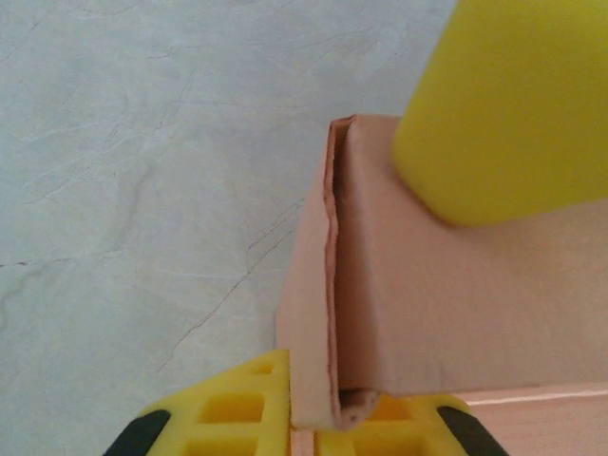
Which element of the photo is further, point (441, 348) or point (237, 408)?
point (237, 408)

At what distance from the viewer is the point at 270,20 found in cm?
21.4

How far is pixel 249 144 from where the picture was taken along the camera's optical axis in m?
0.17

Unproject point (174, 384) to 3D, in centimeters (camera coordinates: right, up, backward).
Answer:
(-4.2, -5.3, -12.6)

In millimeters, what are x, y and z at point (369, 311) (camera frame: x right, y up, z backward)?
(9, -10, -45)

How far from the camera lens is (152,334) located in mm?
132

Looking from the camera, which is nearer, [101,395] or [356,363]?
[356,363]

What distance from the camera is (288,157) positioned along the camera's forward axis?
174 millimetres

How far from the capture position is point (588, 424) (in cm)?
13.9

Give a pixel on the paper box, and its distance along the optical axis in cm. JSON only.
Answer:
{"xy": [427, 304], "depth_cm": 4.5}

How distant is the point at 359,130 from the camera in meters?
0.05

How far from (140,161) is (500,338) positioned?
15.5 cm

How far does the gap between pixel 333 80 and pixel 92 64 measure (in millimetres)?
121

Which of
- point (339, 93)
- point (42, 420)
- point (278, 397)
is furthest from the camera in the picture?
point (339, 93)

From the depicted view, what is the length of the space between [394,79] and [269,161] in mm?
93

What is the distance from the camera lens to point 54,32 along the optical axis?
0.18 m

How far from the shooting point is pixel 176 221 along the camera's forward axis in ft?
0.50

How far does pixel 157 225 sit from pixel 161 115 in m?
0.06
